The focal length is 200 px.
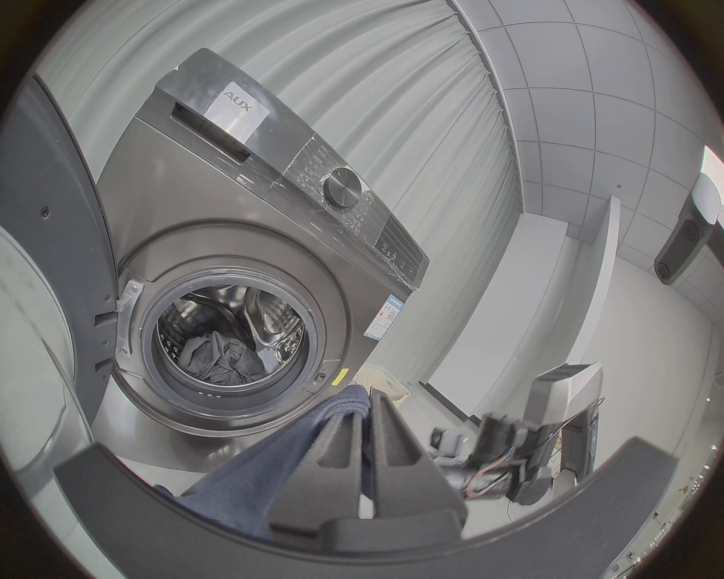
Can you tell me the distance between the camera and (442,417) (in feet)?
5.695

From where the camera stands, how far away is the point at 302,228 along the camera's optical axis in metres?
0.266

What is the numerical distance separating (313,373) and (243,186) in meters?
0.373

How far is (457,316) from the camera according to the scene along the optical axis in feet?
6.719

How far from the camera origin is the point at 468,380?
2.056m

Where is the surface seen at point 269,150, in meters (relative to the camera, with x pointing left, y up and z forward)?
(0.113, 0.170, 0.194)

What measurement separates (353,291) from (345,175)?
20.1 cm

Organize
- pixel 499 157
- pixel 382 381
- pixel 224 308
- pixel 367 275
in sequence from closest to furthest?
pixel 367 275 < pixel 224 308 < pixel 382 381 < pixel 499 157

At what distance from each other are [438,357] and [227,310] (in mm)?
2342

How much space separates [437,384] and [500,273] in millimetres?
1683

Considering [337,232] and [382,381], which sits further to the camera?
[382,381]

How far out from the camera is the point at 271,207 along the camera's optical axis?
0.756 feet

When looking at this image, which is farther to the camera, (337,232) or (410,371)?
(410,371)

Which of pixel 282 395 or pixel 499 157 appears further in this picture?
pixel 499 157

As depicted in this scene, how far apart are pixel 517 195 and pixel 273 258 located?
3.057 metres

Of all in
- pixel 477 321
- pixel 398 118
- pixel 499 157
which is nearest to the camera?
pixel 398 118

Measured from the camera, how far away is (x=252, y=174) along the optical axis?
0.200 m

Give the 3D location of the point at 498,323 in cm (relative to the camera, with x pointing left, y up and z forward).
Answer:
(-168.9, -43.2, 208.4)

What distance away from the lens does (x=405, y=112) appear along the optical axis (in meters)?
0.805

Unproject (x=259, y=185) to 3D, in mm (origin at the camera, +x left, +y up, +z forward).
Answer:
(129, 130, 210)

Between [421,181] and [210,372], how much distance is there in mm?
1277

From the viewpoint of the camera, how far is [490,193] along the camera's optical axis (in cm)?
154.9

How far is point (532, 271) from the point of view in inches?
79.02
